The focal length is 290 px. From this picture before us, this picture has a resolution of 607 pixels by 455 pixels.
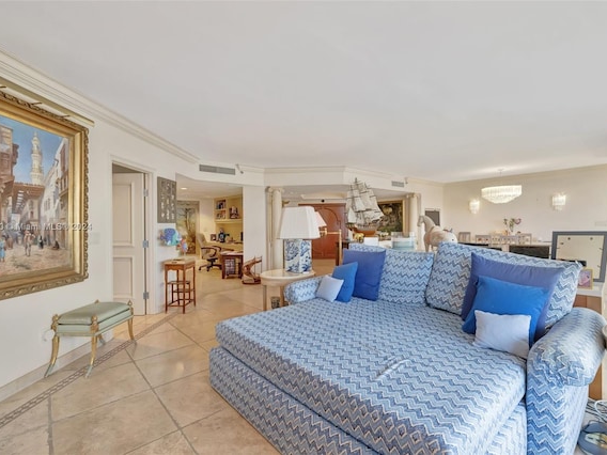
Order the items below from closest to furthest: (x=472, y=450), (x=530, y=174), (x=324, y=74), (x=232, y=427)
(x=472, y=450), (x=232, y=427), (x=324, y=74), (x=530, y=174)

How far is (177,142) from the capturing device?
417 cm

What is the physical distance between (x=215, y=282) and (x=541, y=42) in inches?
247

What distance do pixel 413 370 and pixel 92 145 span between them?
3.49 meters

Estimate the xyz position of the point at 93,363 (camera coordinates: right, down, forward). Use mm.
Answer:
(-1914, 1241, 2593)

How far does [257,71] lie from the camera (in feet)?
7.55

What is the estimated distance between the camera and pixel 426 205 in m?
8.61

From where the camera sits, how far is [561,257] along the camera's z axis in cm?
230

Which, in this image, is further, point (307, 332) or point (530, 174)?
point (530, 174)

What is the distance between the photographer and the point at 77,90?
2582 millimetres

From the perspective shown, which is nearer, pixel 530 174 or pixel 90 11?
pixel 90 11

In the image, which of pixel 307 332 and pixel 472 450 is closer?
pixel 472 450

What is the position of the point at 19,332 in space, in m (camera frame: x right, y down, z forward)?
(-2.22, 0.82, 2.21)

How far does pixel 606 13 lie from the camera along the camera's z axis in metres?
1.77

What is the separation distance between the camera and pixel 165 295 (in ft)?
14.2

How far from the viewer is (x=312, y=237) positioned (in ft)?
11.2

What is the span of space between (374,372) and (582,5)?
7.76 ft

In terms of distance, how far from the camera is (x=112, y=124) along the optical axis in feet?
10.5

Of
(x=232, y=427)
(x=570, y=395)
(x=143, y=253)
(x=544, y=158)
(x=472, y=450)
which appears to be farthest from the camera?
(x=544, y=158)

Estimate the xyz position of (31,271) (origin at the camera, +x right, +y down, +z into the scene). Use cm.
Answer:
(-222, 36, 231)

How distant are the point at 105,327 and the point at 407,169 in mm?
6144

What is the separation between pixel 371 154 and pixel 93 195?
4.12m

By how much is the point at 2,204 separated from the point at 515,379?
136 inches
